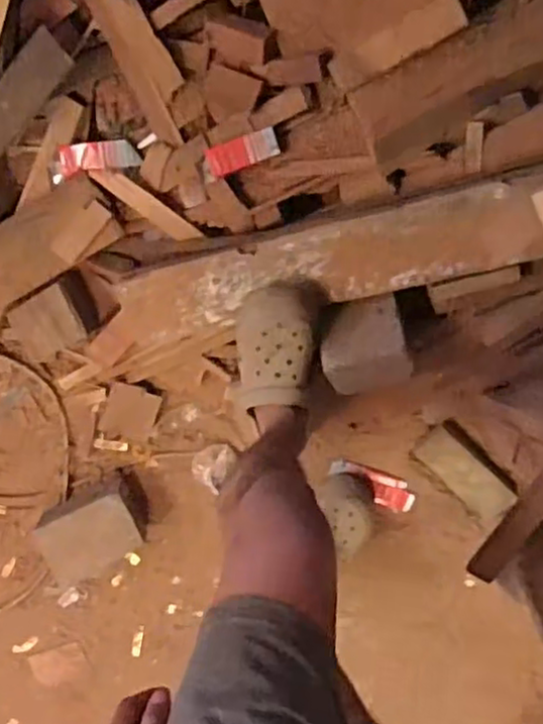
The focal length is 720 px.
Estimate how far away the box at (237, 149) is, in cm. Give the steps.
Opposite edges: (204, 167), (277, 140)
True size ≈ 11.0 cm
Size in the image = √((277 − 204)² + (167 − 140)²) = 78 px
Distance = focal length × true size / size in the image = 720 × 11.0 / 78 = 101.5 cm
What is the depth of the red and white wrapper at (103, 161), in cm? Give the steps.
Opposite edges: (54, 170), (141, 157)
True size ≈ 13.0 cm
Size in the image = √((141 − 54)² + (170 − 157)²) = 88 px
Distance = focal length × true size / size in the image = 720 × 13.0 / 88 = 106.4 cm
